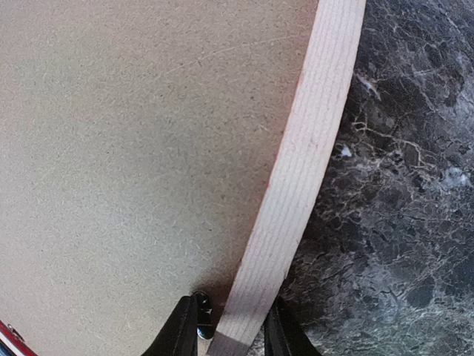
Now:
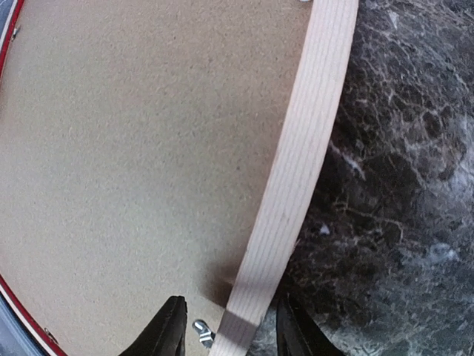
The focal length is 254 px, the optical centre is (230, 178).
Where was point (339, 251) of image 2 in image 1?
[362, 175]
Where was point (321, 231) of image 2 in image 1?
[343, 153]
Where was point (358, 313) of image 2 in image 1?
[385, 247]
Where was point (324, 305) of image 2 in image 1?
[349, 242]
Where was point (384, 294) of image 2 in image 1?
[409, 223]
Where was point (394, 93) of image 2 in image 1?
[397, 26]
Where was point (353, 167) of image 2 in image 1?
[368, 87]
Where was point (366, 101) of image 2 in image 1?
[373, 30]
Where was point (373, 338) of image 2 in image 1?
[400, 277]
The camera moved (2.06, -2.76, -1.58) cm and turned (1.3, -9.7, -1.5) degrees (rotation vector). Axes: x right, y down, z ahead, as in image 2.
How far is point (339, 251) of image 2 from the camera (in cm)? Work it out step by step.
Match in image 1: (362, 175)
Lens distortion: too large to triangulate
Depth by eye ≈ 9.5 cm
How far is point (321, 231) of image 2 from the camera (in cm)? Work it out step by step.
Match in image 1: (343, 153)
Lens distortion: too large to triangulate
Depth by eye ≈ 9.8 cm
